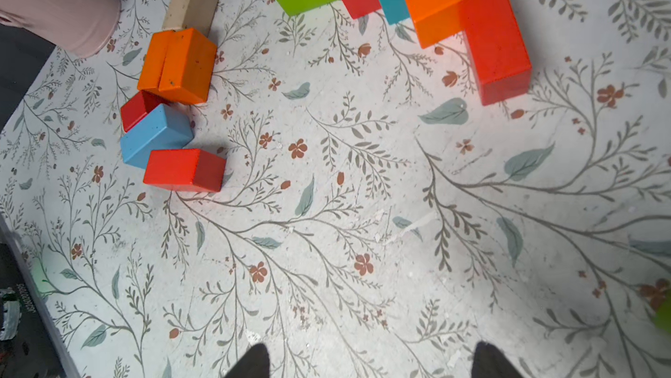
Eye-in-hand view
Question: Need the red wooden brick at 188,168's length. Use centimetres. Roughly is fine.
Answer: 6 centimeters

Question: Is the breadth of the red wooden brick at 188,168 smaller than 2 centimeters? Return a boolean.
Answer: False

Question: Give the depth of the red wooden brick at 188,168 relative to the camera. Use centimetres. Roughly is fine.
Answer: 26 centimeters

